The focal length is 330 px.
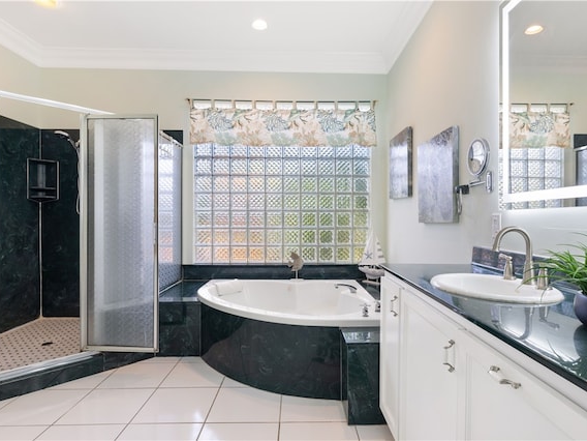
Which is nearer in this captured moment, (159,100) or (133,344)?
(133,344)

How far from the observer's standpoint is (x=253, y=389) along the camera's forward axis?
7.12ft

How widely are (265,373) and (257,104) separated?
2456mm

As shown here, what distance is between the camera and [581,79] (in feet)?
3.64

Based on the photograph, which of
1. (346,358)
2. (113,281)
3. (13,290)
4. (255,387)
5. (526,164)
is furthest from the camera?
(13,290)

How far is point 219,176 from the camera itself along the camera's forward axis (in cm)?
341

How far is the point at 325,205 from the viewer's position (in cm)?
341

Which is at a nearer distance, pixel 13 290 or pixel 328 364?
pixel 328 364

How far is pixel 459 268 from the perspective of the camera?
1584 mm

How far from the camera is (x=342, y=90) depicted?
3.32 m

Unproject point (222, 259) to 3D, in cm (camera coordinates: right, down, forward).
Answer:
(-72, 40, 342)

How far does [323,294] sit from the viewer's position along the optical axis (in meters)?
3.06

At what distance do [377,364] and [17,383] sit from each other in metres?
2.22

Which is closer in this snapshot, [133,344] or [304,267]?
[133,344]

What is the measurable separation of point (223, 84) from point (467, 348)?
3.20 metres

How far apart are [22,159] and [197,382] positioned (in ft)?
8.54

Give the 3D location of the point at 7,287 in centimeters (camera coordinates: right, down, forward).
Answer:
(-250, 58, 302)

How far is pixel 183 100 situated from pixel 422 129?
2298 millimetres

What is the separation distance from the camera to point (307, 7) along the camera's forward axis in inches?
98.2

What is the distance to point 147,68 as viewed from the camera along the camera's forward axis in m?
3.33

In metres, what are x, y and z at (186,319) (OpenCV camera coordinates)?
(-0.87, 0.80, 2.74)

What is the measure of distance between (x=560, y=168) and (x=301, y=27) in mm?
2312

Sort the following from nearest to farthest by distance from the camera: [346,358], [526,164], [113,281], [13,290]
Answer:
[526,164] → [346,358] → [113,281] → [13,290]
